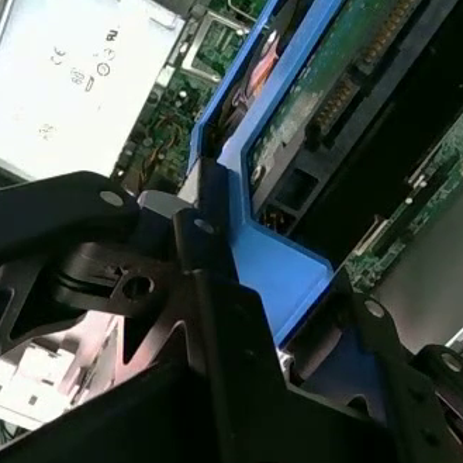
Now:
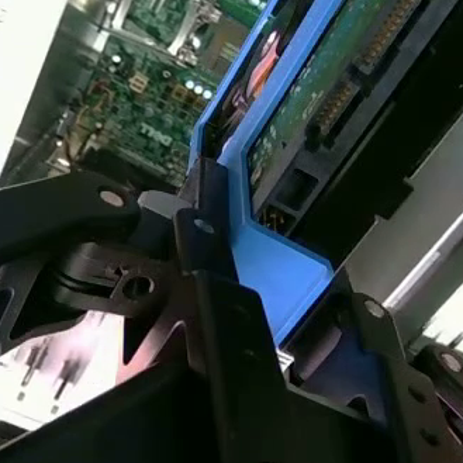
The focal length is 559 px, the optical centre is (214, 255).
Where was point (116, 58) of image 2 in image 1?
[182, 93]
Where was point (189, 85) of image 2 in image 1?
hidden
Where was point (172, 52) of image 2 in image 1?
hidden
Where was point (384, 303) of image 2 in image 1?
[453, 337]
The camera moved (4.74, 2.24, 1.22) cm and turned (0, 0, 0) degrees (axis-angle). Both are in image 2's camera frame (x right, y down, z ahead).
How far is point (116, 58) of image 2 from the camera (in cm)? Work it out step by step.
Match in image 1: (182, 93)
Lens distortion: small
With the camera's turn undone = (182, 93) rotated by (0, 0, 0) degrees = (182, 93)
Parallax in x = 182 - 116 = 66 px
Pixels from centre = 182 - 214 = -32 px
Depth = (focal length * move right - pixels from centre * move ahead) / parallax = (559 * 4.74 - (-32) * 1.22) / 66 = (2649.66 - (-39.04)) / 66 = 2688.7 / 66 = 40.7 cm
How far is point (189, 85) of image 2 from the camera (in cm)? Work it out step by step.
Match in image 1: hidden, so can't triangulate
Estimated depth ≈ 41.2 cm
